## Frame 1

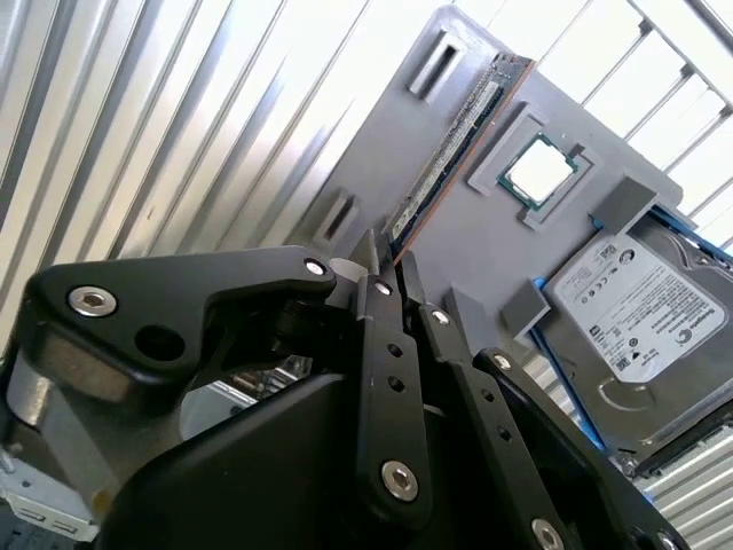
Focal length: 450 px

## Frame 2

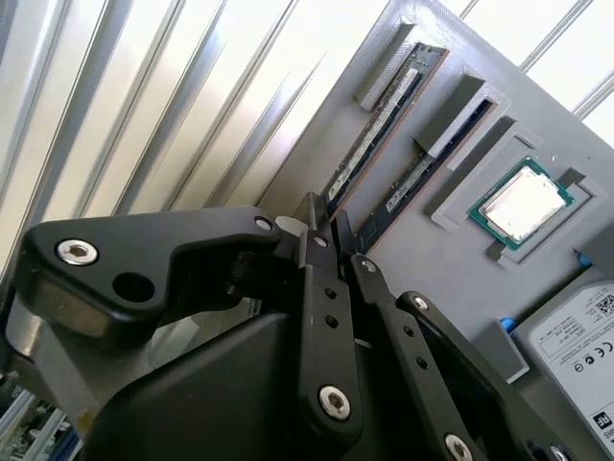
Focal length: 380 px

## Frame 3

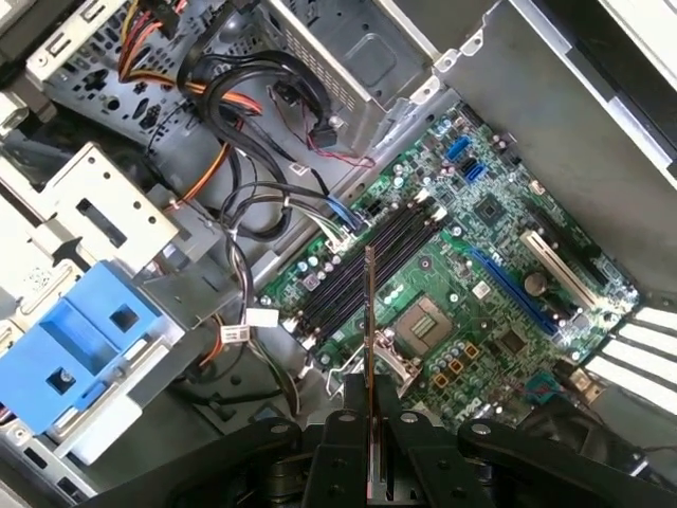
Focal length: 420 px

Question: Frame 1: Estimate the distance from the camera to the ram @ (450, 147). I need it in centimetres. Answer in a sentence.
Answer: Relative to the camera, the ram @ (450, 147) sits at a depth of 14.2 centimetres.

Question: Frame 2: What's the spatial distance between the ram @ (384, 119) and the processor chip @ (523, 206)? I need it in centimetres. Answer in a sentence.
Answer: Between the ram @ (384, 119) and the processor chip @ (523, 206), the distance is 9.4 centimetres.

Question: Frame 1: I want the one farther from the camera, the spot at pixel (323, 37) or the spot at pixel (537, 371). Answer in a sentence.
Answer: Of the pair the spot at pixel (323, 37) and the spot at pixel (537, 371), the one farther out is the spot at pixel (537, 371).

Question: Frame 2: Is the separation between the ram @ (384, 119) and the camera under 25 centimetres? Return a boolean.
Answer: True

